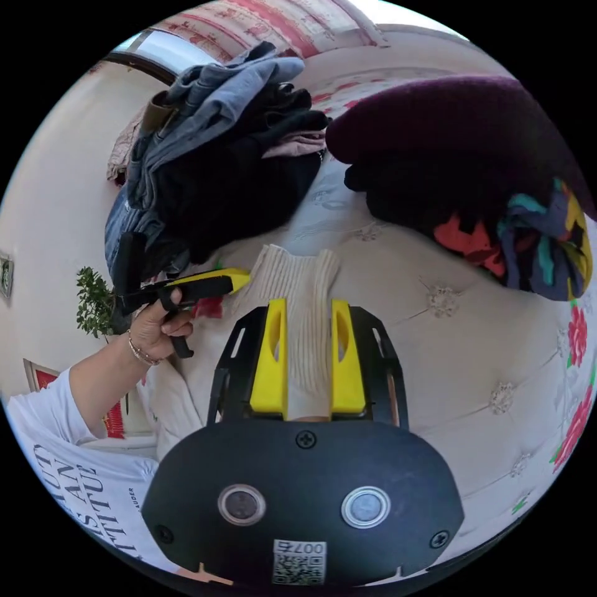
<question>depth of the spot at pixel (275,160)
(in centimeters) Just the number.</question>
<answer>20.1</answer>
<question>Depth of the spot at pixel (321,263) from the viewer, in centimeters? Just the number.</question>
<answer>17.2</answer>
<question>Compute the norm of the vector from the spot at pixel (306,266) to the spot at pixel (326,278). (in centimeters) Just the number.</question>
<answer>3.2</answer>
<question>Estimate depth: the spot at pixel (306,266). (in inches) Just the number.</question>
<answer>7.3</answer>
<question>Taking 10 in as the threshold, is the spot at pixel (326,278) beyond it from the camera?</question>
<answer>No</answer>
